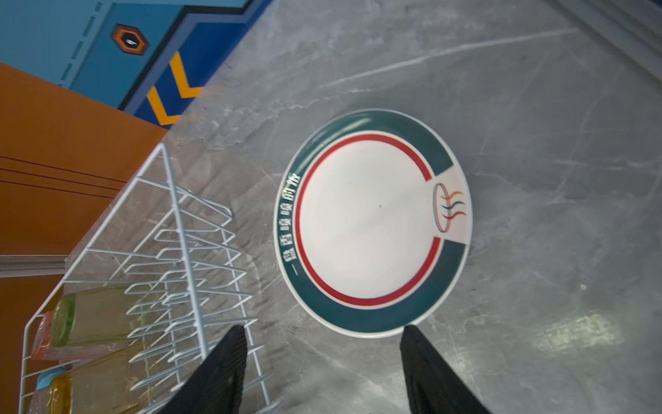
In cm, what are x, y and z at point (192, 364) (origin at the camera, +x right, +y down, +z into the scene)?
(-19.8, 21.1, 34.7)

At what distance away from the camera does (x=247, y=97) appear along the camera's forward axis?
37.1cm

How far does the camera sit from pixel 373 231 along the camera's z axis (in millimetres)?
221

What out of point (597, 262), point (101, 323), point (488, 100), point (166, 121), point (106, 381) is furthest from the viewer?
point (166, 121)

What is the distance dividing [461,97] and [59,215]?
0.904m

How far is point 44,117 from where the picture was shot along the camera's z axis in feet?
1.350

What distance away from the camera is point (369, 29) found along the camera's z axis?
0.894ft

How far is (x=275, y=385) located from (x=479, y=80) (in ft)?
1.150

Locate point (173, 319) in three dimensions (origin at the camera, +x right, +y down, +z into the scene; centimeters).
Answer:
(-24.8, 16.6, 37.9)

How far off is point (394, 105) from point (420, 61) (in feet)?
0.150

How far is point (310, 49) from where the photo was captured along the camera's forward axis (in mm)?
316

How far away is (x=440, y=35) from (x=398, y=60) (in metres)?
0.042

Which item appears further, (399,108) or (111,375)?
(111,375)

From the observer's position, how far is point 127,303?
14.23 inches

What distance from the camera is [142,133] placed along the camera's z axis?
0.507 meters

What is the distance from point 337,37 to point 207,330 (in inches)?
16.03

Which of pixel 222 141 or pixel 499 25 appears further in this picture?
pixel 222 141

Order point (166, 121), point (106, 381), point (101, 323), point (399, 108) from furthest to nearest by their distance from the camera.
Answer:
point (166, 121)
point (101, 323)
point (106, 381)
point (399, 108)

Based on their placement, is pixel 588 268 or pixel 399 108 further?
pixel 399 108

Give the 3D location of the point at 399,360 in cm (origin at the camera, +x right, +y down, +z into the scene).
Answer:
(5.9, 12.3, 21.1)

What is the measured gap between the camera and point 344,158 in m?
0.239

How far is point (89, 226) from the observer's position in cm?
67.3

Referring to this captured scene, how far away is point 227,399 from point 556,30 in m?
0.298
